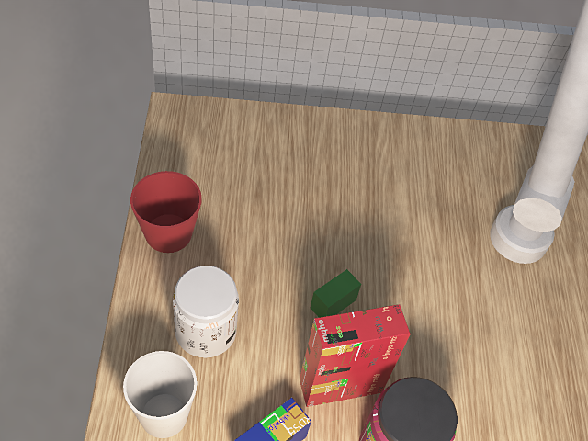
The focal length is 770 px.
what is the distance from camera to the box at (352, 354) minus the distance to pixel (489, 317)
-198 millimeters
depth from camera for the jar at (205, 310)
878 millimeters
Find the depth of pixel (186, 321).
889 millimeters
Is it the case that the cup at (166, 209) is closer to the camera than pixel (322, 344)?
No
